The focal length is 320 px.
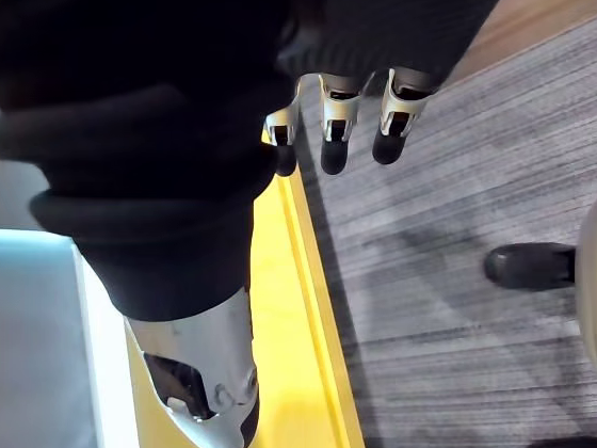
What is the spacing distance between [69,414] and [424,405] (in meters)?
0.856

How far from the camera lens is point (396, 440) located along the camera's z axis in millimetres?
572

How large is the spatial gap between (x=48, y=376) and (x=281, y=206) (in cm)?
77.2

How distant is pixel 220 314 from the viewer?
0.206 ft

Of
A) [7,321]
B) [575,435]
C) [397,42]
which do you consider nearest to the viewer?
[397,42]

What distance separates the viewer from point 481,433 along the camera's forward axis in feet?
1.699

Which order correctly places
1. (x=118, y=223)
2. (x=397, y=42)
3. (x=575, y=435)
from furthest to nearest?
(x=575, y=435) → (x=397, y=42) → (x=118, y=223)

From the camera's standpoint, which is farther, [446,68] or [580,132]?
[580,132]

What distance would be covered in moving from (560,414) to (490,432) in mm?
102

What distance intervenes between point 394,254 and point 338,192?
17.4cm

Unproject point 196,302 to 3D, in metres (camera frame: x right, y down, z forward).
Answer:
(-0.019, 0.015, 0.059)

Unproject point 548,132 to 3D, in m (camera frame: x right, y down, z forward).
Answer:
(0.391, -0.142, 0.534)

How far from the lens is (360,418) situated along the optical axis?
23.82 inches

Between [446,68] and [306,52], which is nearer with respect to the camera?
[306,52]

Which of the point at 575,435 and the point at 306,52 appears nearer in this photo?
the point at 306,52

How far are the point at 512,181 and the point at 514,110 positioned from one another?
0.389ft

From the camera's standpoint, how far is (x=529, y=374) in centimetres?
50.3

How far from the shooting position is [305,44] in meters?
0.066

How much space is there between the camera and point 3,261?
0.775 m

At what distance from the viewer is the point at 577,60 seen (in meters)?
0.527

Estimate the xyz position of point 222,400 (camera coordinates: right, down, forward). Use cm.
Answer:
(-1.6, 3.7, 6.6)

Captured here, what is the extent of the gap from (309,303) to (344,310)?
190 millimetres

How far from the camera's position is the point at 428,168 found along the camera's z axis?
61.3 centimetres
